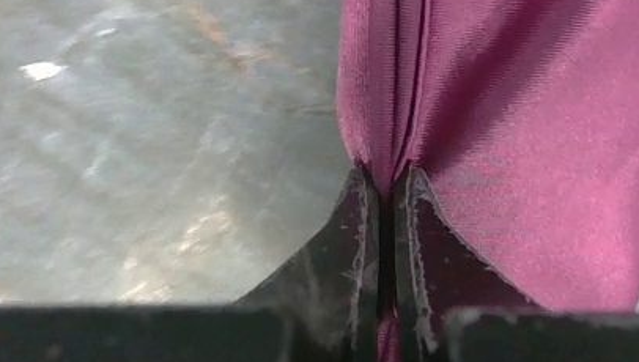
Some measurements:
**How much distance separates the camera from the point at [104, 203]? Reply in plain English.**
From the lens, the point at [104, 203] is about 0.161 metres away.

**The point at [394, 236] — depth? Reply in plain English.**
Seen from the camera, the point at [394, 236] lies at a depth of 0.107 metres.

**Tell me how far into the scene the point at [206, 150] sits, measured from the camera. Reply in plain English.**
Along the camera's viewing axis, the point at [206, 150] is 0.157 metres out.

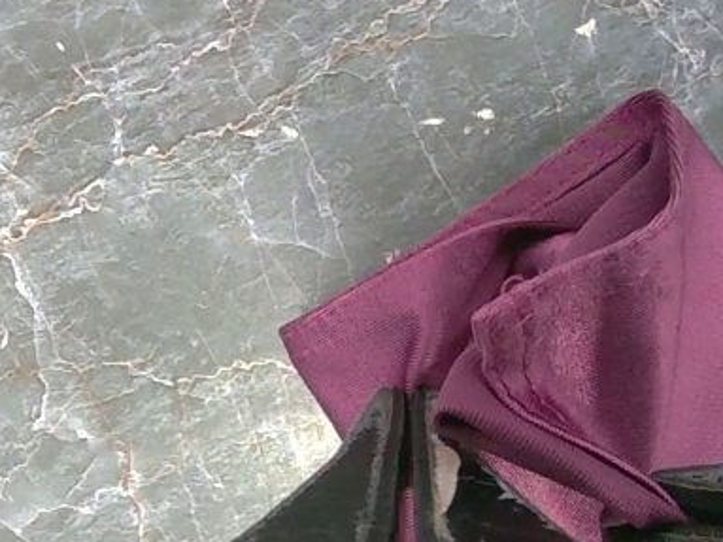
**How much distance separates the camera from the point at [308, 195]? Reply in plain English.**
From the lens, the point at [308, 195] is about 0.173 metres away.

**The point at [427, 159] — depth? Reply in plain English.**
Seen from the camera, the point at [427, 159] lies at a depth of 0.168 metres.

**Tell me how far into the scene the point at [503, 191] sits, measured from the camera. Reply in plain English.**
Along the camera's viewing axis, the point at [503, 191] is 0.162 metres out.

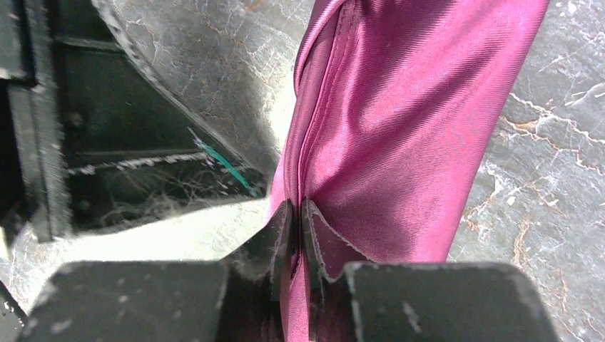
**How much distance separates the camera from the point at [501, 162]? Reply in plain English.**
From the lens, the point at [501, 162] is about 0.132 metres away.

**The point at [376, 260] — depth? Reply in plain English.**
Seen from the camera, the point at [376, 260] lies at a depth of 0.146 metres.

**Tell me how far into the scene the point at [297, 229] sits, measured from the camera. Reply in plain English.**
Along the camera's viewing axis, the point at [297, 229] is 0.104 metres out.

